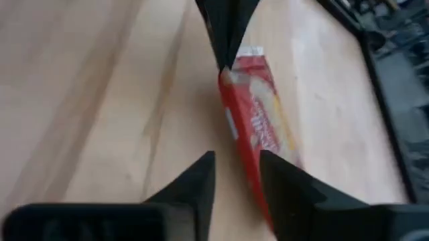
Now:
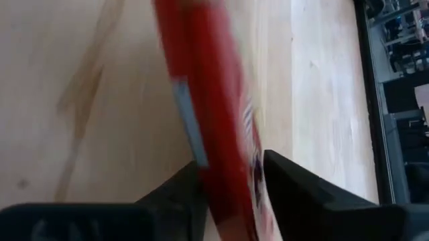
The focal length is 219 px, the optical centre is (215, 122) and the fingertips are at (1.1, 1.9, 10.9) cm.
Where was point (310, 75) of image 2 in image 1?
[316, 105]
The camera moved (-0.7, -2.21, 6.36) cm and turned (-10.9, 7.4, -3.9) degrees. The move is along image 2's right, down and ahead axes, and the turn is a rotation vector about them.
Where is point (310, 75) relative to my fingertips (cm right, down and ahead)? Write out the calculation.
In image 1: (316, 105)
Lens distortion: small
Corrected for the turn = (316, 105) rotated by (10.9, -7.4, 3.9) degrees = (288, 70)
Shift in x = 288 - 310 = -22 px
Pixels from centre = 288 - 215 = 73 px
Depth = (focal length * move right - pixels from centre * move ahead) / shift = (219 * (-0.7) - 73 * 6.36) / (-22) = (-153.3 - 464.28) / (-22) = -617.58 / (-22) = 28.1 cm
Right of the camera = (x - centre x) * depth / focal length = (310 - 215) * 28.1 / 219 = 12.2 cm
Down from the camera = (y - centre y) * depth / focal length = (75 - 122) * 28.1 / 219 = -6.0 cm
From the fingertips = (right, down, depth) - fingertips = (12.2, -6.0, 28.1) - (1.1, 1.9, 10.9) = (11.1, -7.9, 17.2) cm
Between the fingers? no
